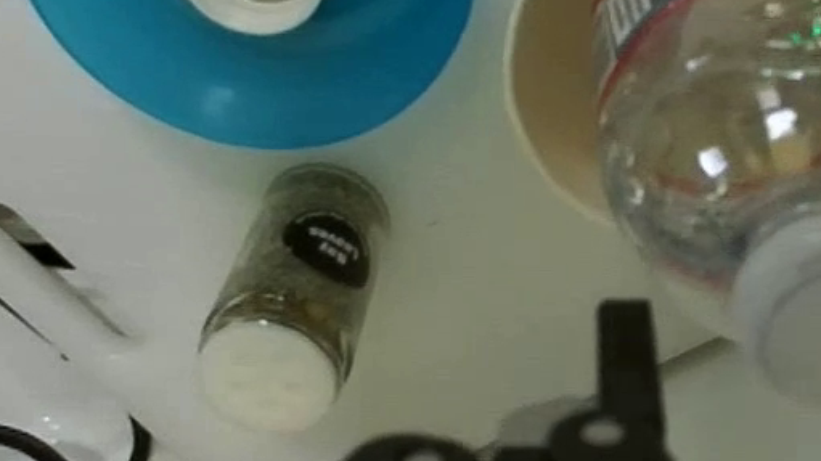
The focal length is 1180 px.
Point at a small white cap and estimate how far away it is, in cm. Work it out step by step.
Location: (269, 370)
Edge pixels: (201, 375), (338, 375)
Size in pixels = 338 - 201 = 137 px
Actual size ≈ 3.8 cm
Depth = focal length × actual size / size in pixels = 1180 × 3.8 / 137 = 32.7 cm
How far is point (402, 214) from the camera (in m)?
0.403
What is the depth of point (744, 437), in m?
0.407
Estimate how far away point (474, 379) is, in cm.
44.6
